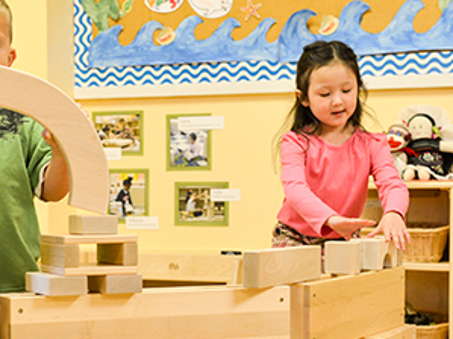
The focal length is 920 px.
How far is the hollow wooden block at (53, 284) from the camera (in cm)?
199.9
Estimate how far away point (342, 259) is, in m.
2.50
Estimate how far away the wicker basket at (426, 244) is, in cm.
389.5
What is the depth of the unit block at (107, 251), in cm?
204.9
